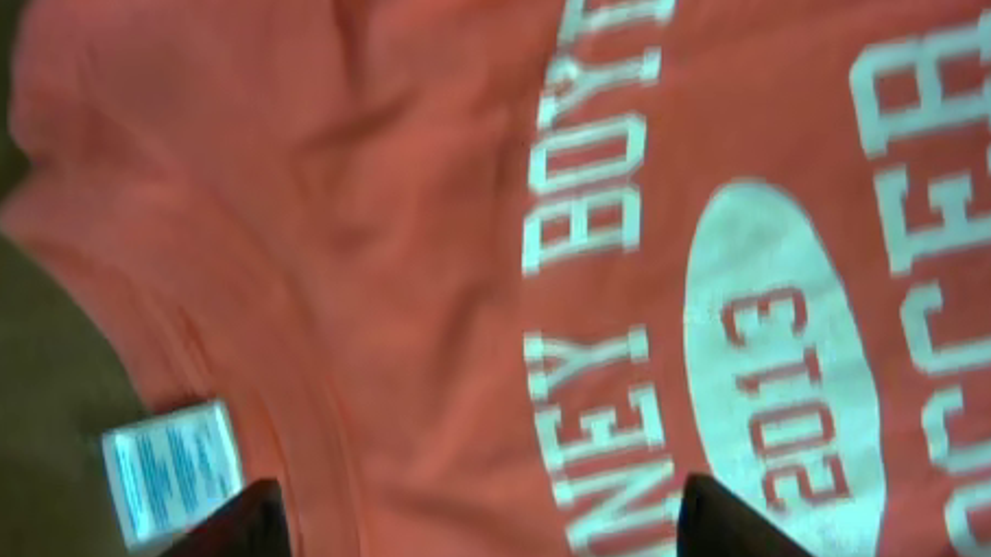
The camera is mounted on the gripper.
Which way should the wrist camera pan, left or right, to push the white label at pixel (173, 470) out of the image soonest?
Right
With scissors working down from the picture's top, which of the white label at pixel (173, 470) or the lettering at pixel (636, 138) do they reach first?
The lettering
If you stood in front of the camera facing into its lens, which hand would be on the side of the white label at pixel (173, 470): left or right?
Right
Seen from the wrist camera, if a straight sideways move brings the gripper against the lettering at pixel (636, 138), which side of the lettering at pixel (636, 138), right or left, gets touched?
Left
